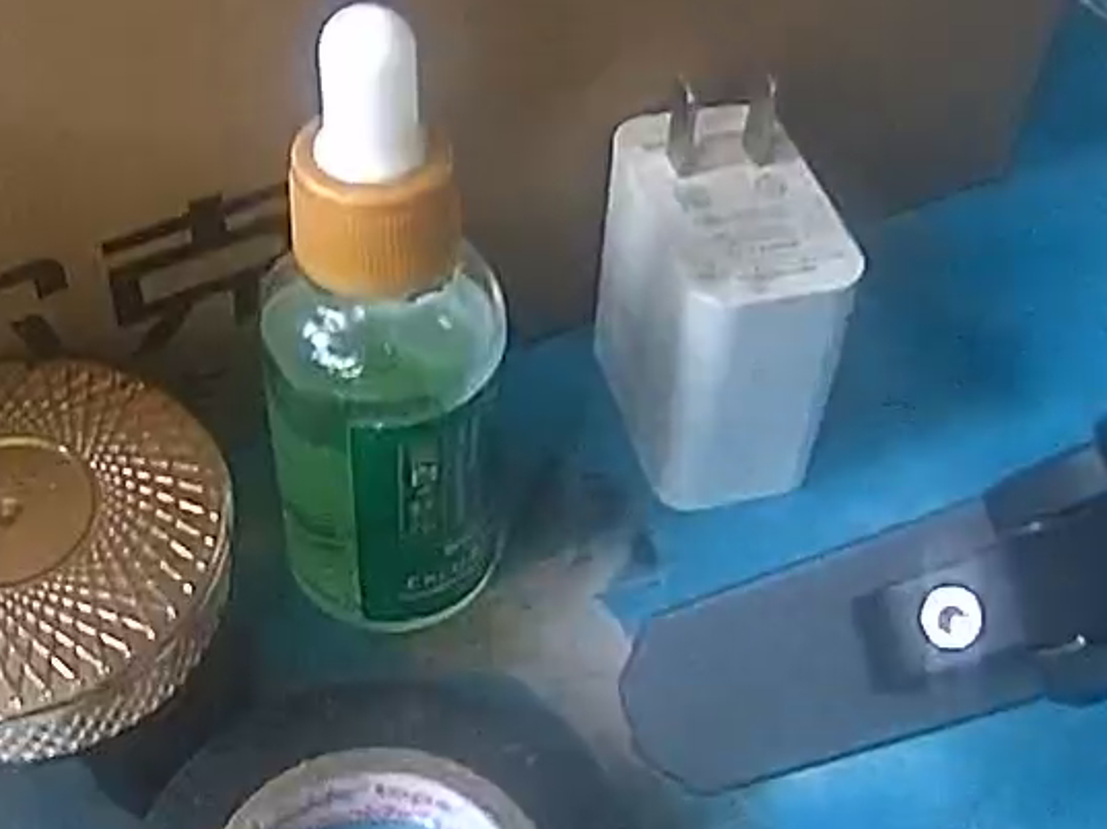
If the gold-lidded black jar and the green dropper bottle at column 386, row 359 were both pushed rightward across the camera's view, which of the green dropper bottle at column 386, row 359 or the gold-lidded black jar would be in the lead? Answer: The green dropper bottle.
Which one, the green dropper bottle at column 386, row 359 or the gold-lidded black jar, is not the leftmost of the two? Answer: The green dropper bottle.
Would turning the camera right swing it away from or toward the white charger plug? Answer: Toward.
